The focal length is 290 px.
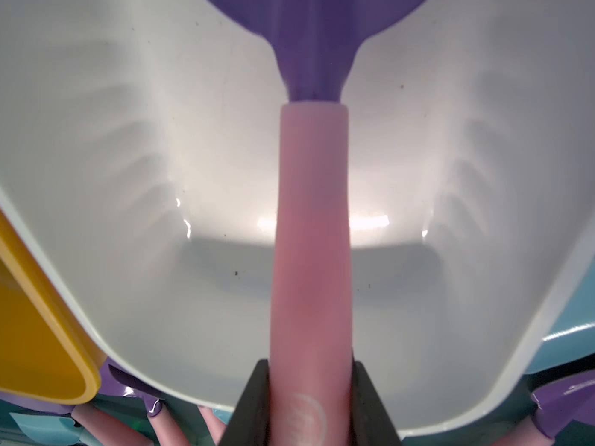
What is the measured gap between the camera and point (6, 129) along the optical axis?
81 millimetres

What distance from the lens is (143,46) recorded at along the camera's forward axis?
115 millimetres

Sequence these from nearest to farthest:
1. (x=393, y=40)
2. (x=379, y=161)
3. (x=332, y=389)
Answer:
(x=332, y=389) → (x=393, y=40) → (x=379, y=161)

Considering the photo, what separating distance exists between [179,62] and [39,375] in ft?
0.650

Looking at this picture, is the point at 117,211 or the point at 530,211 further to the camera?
the point at 117,211

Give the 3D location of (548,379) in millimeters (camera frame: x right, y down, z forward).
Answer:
(162, 94, 186)

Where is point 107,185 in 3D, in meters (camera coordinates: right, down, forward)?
(-0.075, -0.014, 0.114)

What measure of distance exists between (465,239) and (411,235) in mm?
24

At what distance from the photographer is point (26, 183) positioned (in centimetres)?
8.8

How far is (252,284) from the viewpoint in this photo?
159mm

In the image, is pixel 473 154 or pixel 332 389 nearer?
pixel 332 389

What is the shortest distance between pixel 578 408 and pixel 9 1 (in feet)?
1.090

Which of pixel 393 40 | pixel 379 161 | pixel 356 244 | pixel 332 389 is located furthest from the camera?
pixel 356 244

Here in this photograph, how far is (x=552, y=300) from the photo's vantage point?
7.6 cm

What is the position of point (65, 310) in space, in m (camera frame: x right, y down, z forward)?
(-0.099, 0.035, 0.123)

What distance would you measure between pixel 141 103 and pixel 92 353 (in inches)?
4.51

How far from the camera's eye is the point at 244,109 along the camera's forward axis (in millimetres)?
123

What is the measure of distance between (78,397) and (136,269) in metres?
0.099

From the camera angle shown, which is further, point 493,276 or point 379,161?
point 379,161

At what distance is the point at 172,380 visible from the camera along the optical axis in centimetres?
13.0

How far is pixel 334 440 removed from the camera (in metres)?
0.075

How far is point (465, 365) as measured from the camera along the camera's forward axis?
0.356ft

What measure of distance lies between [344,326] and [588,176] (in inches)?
2.57
